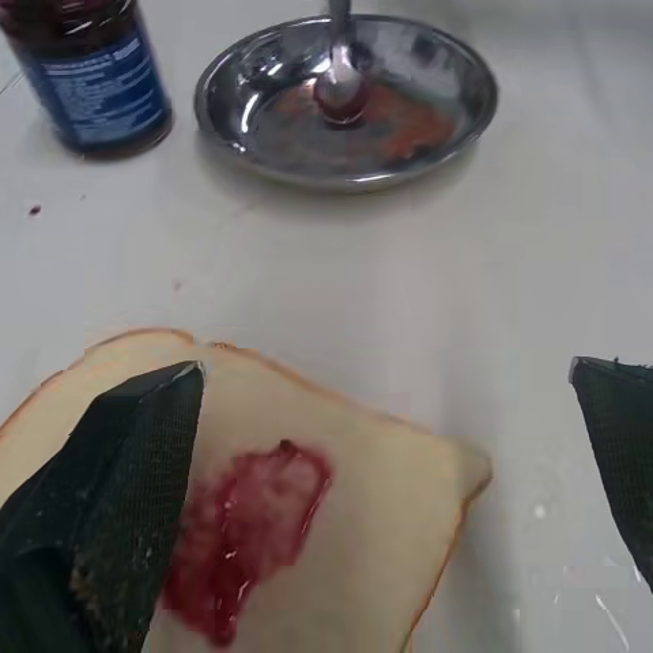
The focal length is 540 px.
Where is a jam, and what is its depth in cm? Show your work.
Location: (83, 53)
Endpoints: (33, 86), (150, 48)
Size in the image = √((150 − 33)² + (86 − 48)²) = 123 px
Physical size ≈ 5.2 cm
Distance from the camera = focal length × physical size ÷ size in the image = 540 × 5.2 ÷ 123 = 22.8 cm
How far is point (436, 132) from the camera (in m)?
0.258
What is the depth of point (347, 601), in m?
0.133
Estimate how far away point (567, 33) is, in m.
0.317
